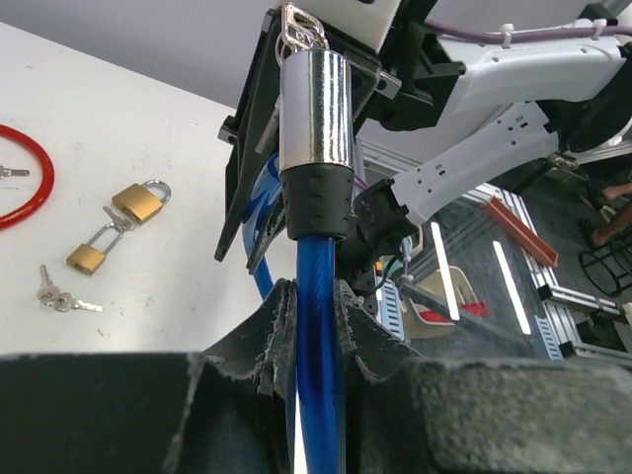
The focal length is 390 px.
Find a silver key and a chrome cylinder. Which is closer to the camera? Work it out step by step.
Silver key: at (66, 301), depth ≈ 40.4 cm
Chrome cylinder: at (317, 122), depth ≈ 12.0 cm
Compare the depths: 12.0 < 40.4
Answer: chrome cylinder
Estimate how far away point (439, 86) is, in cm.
30.4
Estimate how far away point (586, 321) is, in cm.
81.8
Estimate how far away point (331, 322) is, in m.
0.12
